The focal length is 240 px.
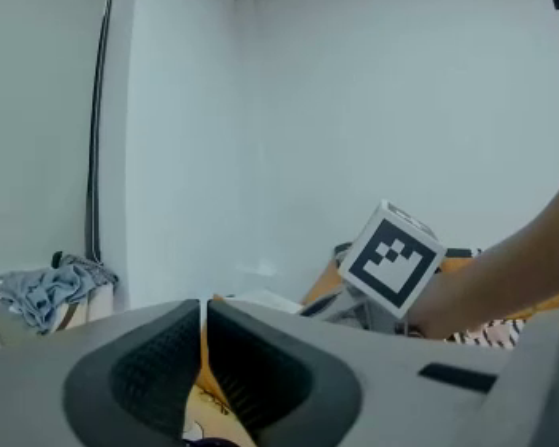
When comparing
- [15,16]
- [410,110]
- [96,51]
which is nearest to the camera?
[15,16]

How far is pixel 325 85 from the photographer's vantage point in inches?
57.11

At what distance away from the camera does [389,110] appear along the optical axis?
4.476ft

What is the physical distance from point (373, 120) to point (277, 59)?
2.582 feet

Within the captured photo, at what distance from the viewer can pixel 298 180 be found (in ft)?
5.26

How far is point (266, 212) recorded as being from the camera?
169.8cm

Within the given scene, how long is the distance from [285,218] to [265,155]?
46.3 cm

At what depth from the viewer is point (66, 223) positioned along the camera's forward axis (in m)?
0.80

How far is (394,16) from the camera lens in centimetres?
122.4

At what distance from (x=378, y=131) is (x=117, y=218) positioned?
1496mm

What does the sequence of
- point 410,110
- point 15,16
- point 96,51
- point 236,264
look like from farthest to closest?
point 236,264 → point 410,110 → point 96,51 → point 15,16

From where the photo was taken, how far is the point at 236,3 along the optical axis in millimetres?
1484

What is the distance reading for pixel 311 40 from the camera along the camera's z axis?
141.6 centimetres

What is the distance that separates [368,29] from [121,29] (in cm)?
148.3

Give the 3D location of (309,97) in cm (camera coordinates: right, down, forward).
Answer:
(23.5, -81.4, 149.7)

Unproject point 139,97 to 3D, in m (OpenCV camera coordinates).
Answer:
(-0.581, -0.545, 0.819)

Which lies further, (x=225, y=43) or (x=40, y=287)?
(x=225, y=43)

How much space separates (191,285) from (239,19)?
2014 mm

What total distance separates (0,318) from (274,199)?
5.197ft

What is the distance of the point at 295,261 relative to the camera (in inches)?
65.89

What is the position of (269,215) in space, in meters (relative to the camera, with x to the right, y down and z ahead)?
(-0.063, -0.054, 1.692)

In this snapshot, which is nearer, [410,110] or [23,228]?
[23,228]
